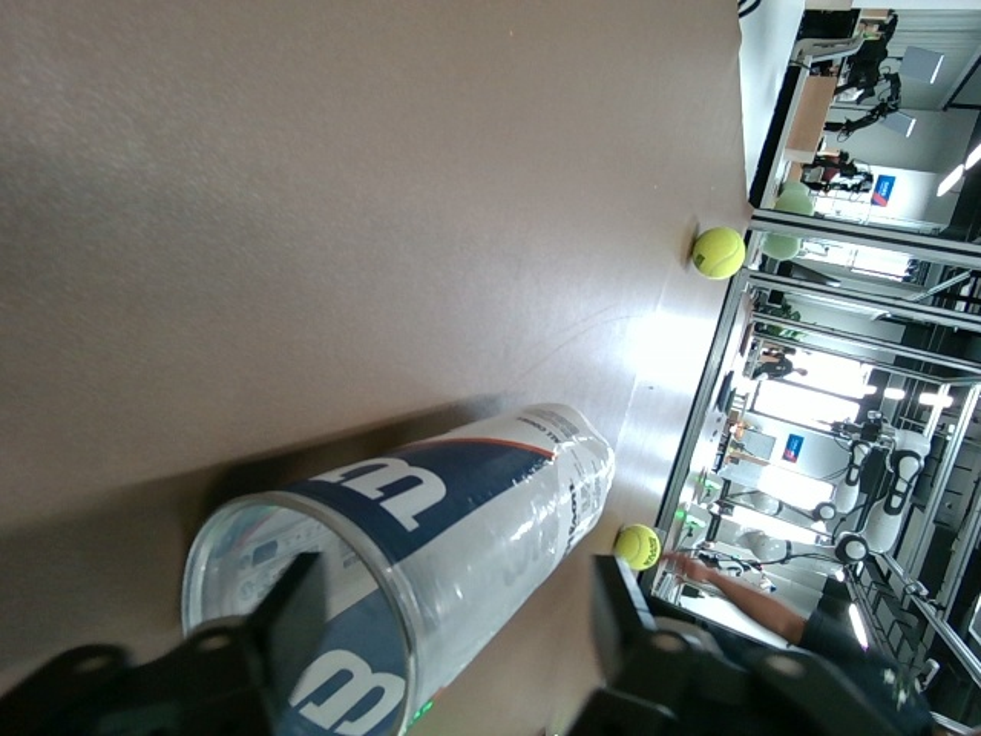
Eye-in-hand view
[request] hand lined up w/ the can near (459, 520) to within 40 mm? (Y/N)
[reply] Y
